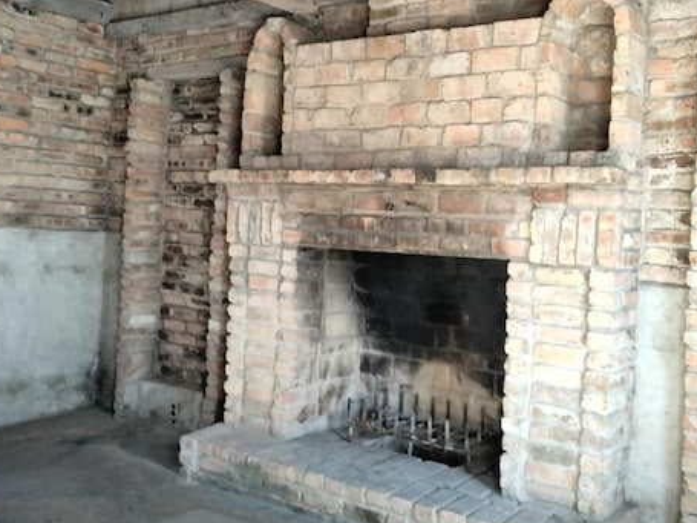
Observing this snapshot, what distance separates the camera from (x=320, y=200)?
418cm

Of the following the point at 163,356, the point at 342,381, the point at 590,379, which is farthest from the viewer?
the point at 163,356

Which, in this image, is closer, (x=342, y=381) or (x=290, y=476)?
(x=290, y=476)

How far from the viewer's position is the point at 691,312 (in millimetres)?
3194

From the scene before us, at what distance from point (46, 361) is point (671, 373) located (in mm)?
4297

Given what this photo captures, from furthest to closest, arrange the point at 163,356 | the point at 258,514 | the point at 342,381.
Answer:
the point at 163,356 > the point at 342,381 > the point at 258,514

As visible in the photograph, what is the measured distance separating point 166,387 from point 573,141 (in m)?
3.41

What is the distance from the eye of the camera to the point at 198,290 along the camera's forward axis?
548cm

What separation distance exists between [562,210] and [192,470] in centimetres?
259

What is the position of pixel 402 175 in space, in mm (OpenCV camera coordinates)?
(268, -429, 3667)

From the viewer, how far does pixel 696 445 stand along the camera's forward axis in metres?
3.19

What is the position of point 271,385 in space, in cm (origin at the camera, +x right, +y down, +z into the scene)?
(-45, 72, 443)

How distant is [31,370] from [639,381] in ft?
13.7

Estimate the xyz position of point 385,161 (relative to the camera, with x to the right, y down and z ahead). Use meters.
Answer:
(0.20, -0.53, 3.90)

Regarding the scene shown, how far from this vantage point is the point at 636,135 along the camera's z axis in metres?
3.30

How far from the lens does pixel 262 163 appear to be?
437 centimetres

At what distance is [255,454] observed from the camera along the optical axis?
4.13 m

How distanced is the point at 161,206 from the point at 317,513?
2758 mm

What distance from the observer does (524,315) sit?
3.46m

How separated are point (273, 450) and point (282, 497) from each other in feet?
0.93

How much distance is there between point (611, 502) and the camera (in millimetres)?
3362

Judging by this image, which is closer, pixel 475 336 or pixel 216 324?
pixel 475 336

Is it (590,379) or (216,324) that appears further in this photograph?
(216,324)
